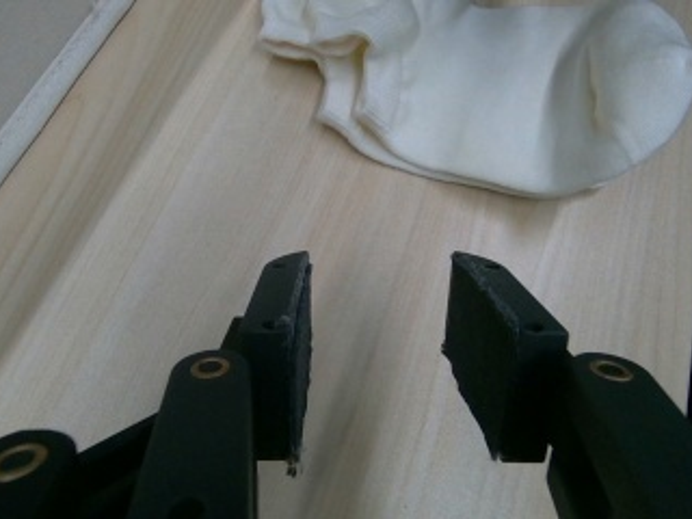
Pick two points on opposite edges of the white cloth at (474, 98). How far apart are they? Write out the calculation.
Actual size ≈ 12.0 cm
Edge pixels: (323, 98), (690, 98)
Size in the image = 690 - 323 = 367 px
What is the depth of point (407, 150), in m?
0.18
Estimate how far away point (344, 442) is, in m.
0.14
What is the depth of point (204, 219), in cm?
16.1
